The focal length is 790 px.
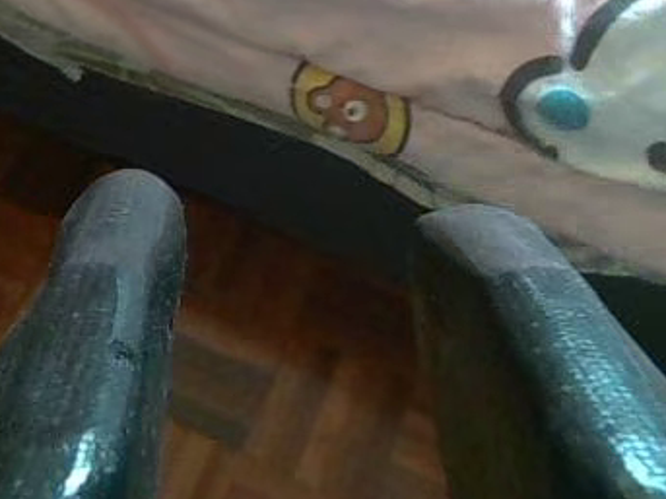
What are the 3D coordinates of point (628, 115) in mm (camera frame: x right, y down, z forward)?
(154, -71, 427)

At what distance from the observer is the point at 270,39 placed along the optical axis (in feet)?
1.44

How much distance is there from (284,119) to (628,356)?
0.46 metres

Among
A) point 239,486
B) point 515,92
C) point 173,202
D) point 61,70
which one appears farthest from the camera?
point 239,486

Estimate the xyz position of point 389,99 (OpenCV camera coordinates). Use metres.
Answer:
(0.031, -0.086, 0.451)

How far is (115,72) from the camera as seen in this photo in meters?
0.55

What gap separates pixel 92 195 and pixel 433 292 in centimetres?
4.2

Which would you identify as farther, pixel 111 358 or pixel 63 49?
pixel 63 49

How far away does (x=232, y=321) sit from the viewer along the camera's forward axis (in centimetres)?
79.4

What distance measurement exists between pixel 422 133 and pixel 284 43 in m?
0.10

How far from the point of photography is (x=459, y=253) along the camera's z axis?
0.282 ft

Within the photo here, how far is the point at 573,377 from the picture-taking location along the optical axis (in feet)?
0.21

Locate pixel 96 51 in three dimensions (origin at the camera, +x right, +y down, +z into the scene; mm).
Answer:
(-162, -135, 512)

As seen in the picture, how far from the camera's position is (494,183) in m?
0.47

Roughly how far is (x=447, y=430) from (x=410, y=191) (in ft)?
1.44

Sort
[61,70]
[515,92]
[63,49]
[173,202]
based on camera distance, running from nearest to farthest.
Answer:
1. [173,202]
2. [515,92]
3. [63,49]
4. [61,70]

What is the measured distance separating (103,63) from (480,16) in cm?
27.1

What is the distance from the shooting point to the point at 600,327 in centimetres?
7.1

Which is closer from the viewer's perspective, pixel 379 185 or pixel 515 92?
pixel 515 92

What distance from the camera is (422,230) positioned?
0.10m

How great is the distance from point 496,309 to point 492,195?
41.7 centimetres

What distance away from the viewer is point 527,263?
80 mm

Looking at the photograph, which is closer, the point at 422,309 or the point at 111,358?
the point at 111,358
